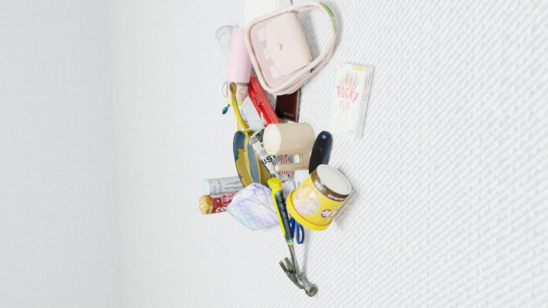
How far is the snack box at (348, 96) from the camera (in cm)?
86.2
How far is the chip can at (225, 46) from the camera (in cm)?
122.1
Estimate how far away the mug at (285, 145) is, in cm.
98.9
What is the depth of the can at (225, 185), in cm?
123.9
